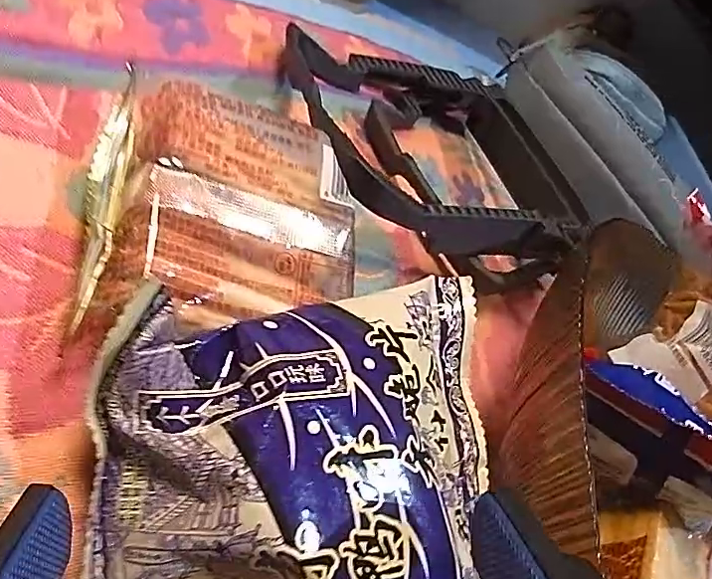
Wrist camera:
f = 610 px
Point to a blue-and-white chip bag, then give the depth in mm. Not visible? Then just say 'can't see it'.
[299, 503], 113 millimeters
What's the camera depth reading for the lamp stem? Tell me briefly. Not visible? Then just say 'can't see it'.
can't see it
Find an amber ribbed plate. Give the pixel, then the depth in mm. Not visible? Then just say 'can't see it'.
[558, 424], 155 millimeters
